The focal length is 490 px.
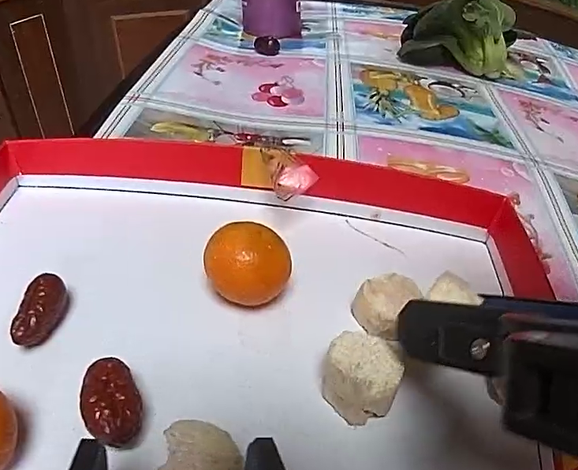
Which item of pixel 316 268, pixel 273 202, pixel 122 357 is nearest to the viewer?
pixel 122 357

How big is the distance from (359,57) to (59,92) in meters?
1.204

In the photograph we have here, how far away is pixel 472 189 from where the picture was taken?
0.229 metres

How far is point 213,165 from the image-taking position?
0.232 m

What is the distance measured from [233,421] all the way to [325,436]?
0.030 m

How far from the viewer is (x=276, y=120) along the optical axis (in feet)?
1.095

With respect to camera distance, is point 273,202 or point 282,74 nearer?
point 273,202

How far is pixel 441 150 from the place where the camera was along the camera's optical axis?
318mm

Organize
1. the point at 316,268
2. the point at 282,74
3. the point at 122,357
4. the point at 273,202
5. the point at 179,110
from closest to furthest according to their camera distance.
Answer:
1. the point at 122,357
2. the point at 316,268
3. the point at 273,202
4. the point at 179,110
5. the point at 282,74

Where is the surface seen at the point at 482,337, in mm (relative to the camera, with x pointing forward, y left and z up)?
(118, -51, -24)

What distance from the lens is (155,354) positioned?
0.163 metres

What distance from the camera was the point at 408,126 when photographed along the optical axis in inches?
13.37

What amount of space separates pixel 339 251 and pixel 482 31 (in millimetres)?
328

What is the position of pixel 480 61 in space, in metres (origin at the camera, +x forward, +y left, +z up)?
(0.432, -0.194, 0.175)

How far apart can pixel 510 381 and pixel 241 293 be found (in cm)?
11.3

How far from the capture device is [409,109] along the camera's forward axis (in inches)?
14.35

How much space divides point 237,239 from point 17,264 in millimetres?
103

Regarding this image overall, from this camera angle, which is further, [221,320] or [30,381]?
[221,320]

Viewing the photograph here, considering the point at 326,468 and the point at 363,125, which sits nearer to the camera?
the point at 326,468

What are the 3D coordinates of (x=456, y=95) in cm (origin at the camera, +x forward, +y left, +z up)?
(40.2, -15.1, 12.6)

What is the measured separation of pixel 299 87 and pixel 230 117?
0.261 feet

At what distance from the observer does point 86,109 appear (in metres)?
1.433

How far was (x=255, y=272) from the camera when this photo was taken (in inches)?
6.76
